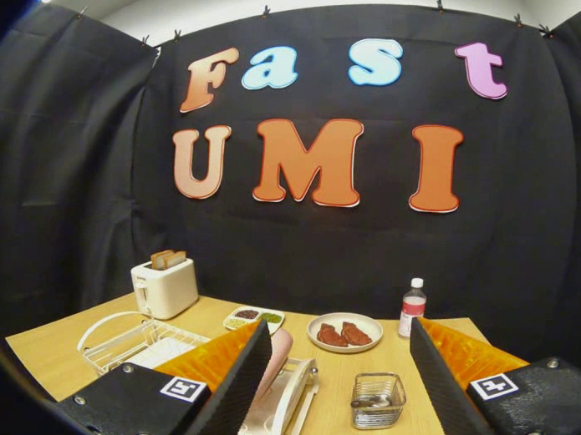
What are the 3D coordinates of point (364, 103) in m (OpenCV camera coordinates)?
(0.223, -0.415, 0.776)

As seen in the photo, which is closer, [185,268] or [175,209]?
[185,268]

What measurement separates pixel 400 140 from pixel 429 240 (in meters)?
0.35

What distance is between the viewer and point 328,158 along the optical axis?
81.2 centimetres

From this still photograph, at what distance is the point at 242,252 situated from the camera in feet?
3.04

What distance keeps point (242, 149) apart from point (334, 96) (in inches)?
14.82

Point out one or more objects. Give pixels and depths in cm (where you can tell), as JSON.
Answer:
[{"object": "small sauce tray", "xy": [253, 316]}, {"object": "bottle", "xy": [412, 306], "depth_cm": 56.5}, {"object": "small clear basket", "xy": [379, 400]}, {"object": "toaster", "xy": [165, 287], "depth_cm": 65.6}, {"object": "pink plate", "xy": [284, 340]}, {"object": "white dish rack", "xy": [290, 408]}]

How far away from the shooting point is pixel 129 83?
1.00 meters

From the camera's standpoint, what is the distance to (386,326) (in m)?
0.66

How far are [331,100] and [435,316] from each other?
2.867 feet

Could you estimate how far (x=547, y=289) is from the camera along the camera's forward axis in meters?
0.56

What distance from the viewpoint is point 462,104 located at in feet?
2.19

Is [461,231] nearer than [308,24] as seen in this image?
Yes

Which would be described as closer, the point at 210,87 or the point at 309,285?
the point at 309,285

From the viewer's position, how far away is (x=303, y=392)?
392 millimetres

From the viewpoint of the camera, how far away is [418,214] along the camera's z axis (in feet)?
2.40

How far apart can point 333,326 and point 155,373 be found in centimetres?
65.7

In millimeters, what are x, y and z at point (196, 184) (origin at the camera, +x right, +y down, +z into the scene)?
(-364, -138, 998)
